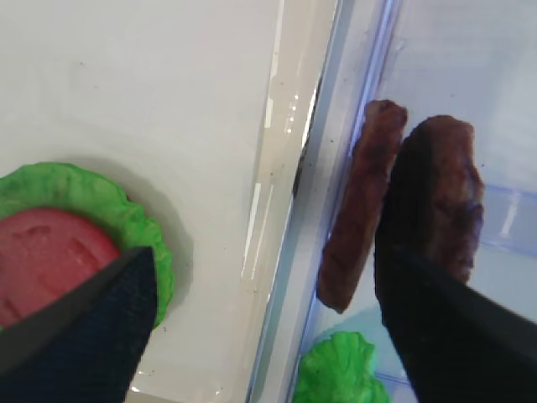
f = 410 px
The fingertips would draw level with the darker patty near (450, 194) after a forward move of 1.6cm.
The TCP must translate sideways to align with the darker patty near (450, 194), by 5.8cm right.
